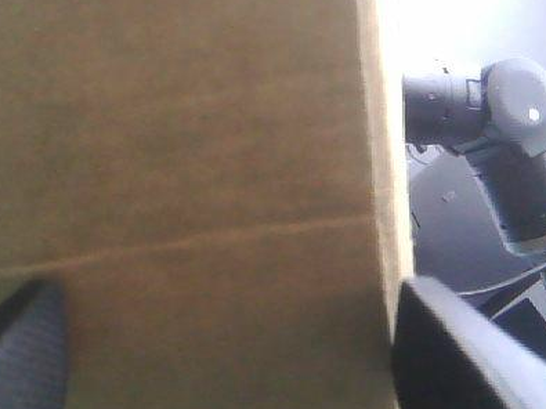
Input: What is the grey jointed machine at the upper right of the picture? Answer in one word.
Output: Robot
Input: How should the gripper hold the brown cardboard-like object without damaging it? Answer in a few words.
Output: Grip gently, avoid crushing it
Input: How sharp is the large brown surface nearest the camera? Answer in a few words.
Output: Blurry and out of focus
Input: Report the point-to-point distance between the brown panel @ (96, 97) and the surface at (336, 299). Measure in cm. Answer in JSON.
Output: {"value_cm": 5.3}
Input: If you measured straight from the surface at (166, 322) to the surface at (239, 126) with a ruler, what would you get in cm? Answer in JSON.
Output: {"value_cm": 3.7}
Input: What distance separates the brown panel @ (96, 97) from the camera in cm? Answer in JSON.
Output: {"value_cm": 10.8}
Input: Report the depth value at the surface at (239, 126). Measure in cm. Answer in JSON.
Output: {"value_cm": 11.0}
